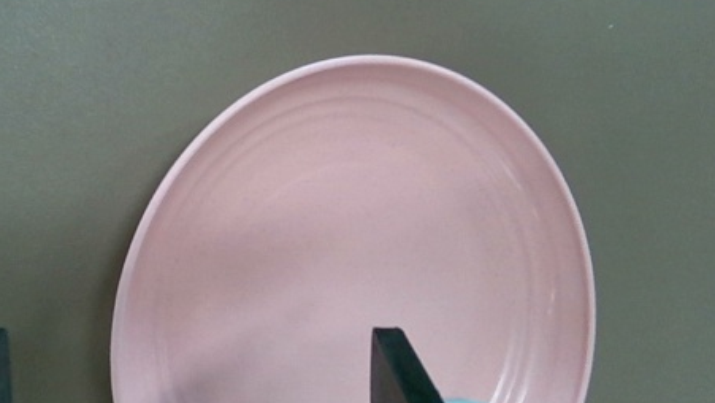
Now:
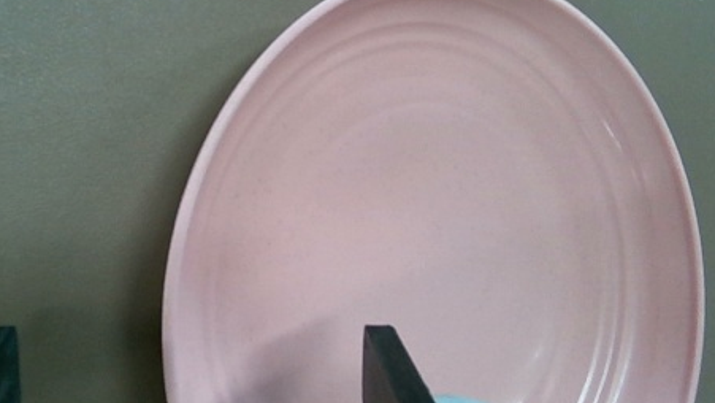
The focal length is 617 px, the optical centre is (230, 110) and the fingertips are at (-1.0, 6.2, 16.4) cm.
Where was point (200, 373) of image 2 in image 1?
[146, 370]
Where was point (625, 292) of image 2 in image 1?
[532, 303]
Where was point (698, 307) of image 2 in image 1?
[590, 315]
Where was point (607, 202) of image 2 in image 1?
[513, 226]
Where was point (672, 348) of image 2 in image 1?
[570, 349]
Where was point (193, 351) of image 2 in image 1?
[139, 353]
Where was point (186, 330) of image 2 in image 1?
[133, 336]
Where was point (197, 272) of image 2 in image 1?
[144, 294]
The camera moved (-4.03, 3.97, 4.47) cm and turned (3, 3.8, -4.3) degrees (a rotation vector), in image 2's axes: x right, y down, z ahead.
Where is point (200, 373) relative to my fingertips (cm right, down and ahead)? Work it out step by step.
Match in image 1: (146, 370)
Lens distortion: small
Without the rotation = (146, 370) rotated by (-3, -3.8, 4.3) degrees = (80, 404)
Disparity in x = 80 - 200 = -120 px
Pixels from centre = 80 - 230 = -150 px
Depth = (focal length * move right - pixels from centre * move ahead) / disparity = (617 * (-4.03) - (-150) * 4.47) / (-120) = (-2486.51 - (-670.5)) / (-120) = -1816.01 / (-120) = 15.1 cm
Right of the camera = (x - centre x) * depth / focal length = (200 - 230) * 15.1 / 617 = -0.7 cm
Down from the camera = (y - centre y) * depth / focal length = (373 - 110) * 15.1 / 617 = 6.4 cm
Offset = (right, down, depth) - fingertips = (-0.7, 6.4, 15.1) - (-1.0, 6.2, 16.4) = (0.3, 0.2, -1.3) cm
Between the fingers? yes
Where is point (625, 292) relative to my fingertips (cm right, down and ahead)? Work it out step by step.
Match in image 1: (532, 303)
Lens distortion: small
Without the rotation = (532, 303) rotated by (-3, -3.8, 4.3) degrees = (472, 353)
Disparity in x = 472 - 625 = -153 px
Pixels from centre = 472 - 230 = 242 px
Depth = (focal length * move right - pixels from centre * move ahead) / disparity = (617 * (-4.03) - 242 * 4.47) / (-153) = (-2486.51 - 1081.74) / (-153) = -3568.25 / (-153) = 23.3 cm
Right of the camera: about 15.1 cm
Down from the camera: about 7.0 cm
Offset = (right, down, depth) - fingertips = (15.1, 7.0, 23.3) - (-1.0, 6.2, 16.4) = (16.1, 0.8, 6.9) cm
Between the fingers? no
